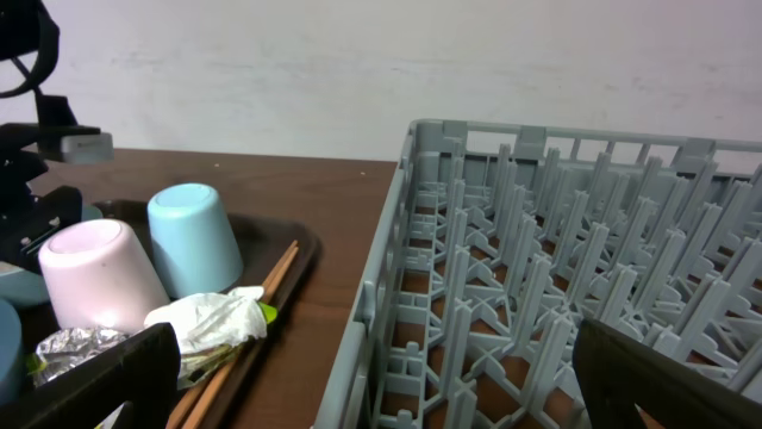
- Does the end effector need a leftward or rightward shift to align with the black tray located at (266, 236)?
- left
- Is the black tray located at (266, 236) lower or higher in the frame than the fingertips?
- higher
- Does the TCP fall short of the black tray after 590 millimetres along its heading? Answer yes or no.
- no
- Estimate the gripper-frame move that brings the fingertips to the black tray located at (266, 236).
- left by 124 millimetres; down by 128 millimetres; forward by 301 millimetres
